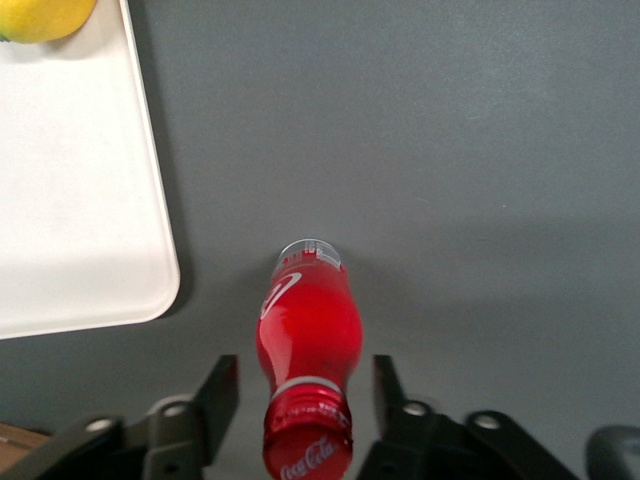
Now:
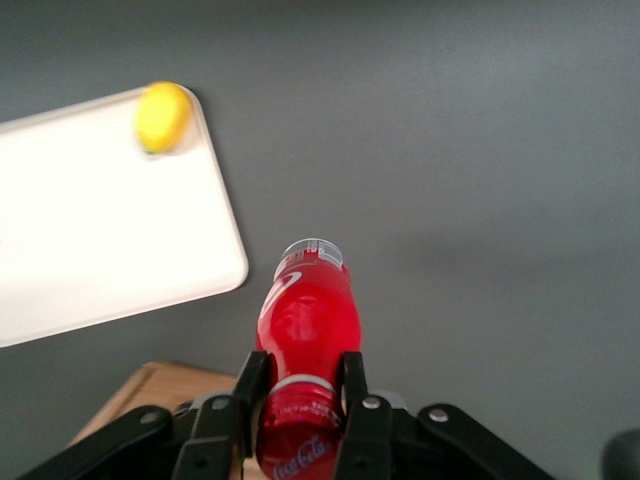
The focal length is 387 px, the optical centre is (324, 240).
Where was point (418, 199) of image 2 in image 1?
[502, 204]
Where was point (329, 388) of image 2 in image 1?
moved
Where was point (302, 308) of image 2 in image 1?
moved
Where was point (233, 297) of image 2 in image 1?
[149, 331]
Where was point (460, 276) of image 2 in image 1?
[546, 344]
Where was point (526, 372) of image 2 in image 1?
out of view
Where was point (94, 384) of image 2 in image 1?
out of view
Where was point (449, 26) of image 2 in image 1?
out of view
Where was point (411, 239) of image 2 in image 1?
[477, 272]
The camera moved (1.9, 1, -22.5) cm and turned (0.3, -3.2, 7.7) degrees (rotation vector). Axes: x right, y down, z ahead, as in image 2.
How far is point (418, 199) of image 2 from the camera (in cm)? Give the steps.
Match in image 1: (502, 204)
Lens distortion: small
Without the rotation = (502, 204) rotated by (-0.3, 3.2, -7.7) degrees = (522, 179)
Disparity in x = 522 - 418 = 104 px
Pixels from centre = 522 - 324 = 198 px
Depth = (focal length * move right - pixels from centre * move ahead) / disparity = (387 * 1.9 - 198 * (-22.5)) / 104 = (735.3 - (-4455)) / 104 = 5190.3 / 104 = 49.9 cm
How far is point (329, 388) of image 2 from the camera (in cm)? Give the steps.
Match in image 1: it moved, so can't triangulate
Depth: about 12.8 cm
